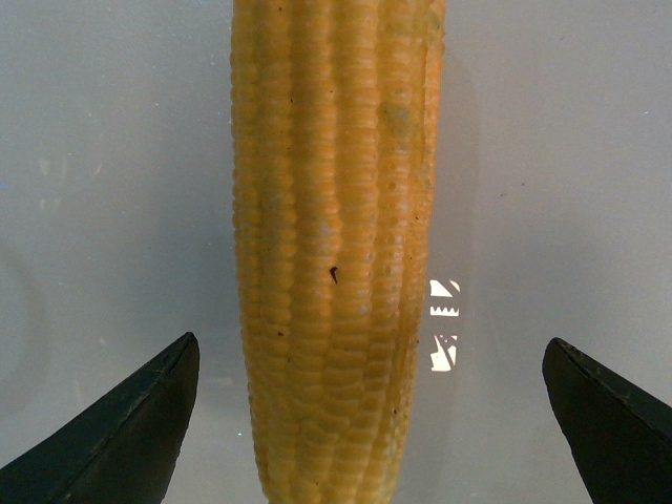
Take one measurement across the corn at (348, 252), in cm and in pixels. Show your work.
Real span ≈ 4.2 cm
Edge pixels: (236, 252), (426, 252)
Apparent span = 426 - 236 = 190 px
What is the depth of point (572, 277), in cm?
13.1
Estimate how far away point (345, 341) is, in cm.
8.5
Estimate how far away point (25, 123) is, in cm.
13.8
